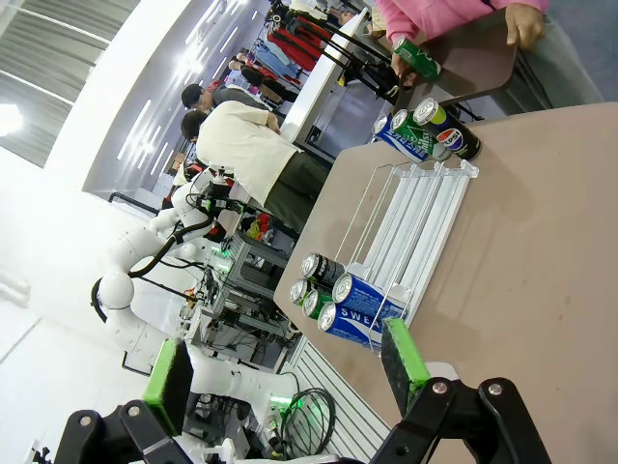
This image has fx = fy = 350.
[INFO] depth order the point at (67, 115) vs the rack at (414, 226) - farther: The point at (67, 115).
[INFO] measured distance the rack at (414, 226) to the point at (441, 341): 252 millimeters.
[INFO] depth order the point at (15, 230) vs the point at (347, 250) - farther: The point at (15, 230).
[INFO] the point at (441, 341) z distance from camera: 511 millimeters.
[INFO] Distance (the point at (116, 333), the point at (347, 250)): 692 millimeters.
[INFO] the point at (48, 231) depth value: 3623 millimeters.
[INFO] distance camera to the point at (116, 333): 877 millimeters.
[INFO] distance camera to the point at (520, 151): 506 millimeters.
